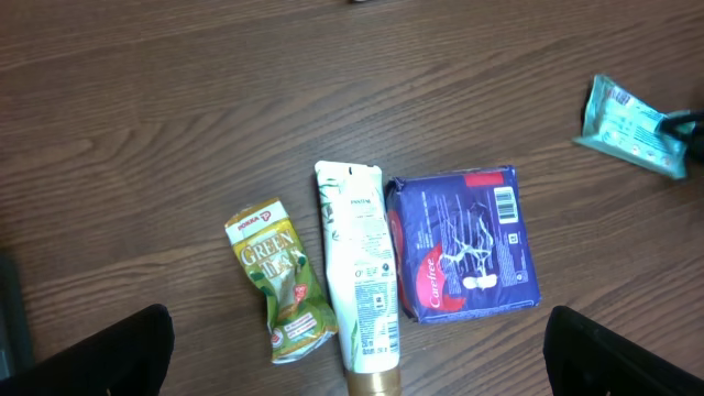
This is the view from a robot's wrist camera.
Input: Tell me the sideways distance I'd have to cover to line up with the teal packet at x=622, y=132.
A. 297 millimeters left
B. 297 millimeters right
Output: B
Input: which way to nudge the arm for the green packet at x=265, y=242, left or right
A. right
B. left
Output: B
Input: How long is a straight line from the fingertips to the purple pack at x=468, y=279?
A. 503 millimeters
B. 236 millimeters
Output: B
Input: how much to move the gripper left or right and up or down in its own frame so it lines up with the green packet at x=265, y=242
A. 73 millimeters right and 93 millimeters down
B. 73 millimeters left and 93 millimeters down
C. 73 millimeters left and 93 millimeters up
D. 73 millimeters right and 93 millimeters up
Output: B
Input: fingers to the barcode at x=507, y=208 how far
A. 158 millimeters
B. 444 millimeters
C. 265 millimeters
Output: C
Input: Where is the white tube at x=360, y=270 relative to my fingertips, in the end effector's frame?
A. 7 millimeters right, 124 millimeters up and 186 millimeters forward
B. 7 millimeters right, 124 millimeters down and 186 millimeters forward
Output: B
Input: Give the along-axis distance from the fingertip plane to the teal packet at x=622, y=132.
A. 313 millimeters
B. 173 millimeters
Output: A
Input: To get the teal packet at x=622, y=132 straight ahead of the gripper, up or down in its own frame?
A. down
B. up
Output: A
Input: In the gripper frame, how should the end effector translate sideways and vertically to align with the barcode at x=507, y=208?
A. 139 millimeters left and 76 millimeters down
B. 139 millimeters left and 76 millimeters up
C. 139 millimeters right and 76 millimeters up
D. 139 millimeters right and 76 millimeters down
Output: D
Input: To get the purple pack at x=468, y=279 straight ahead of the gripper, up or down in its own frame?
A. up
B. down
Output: B
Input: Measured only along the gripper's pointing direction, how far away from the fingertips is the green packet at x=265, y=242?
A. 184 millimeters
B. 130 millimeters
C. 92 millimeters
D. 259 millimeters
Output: A
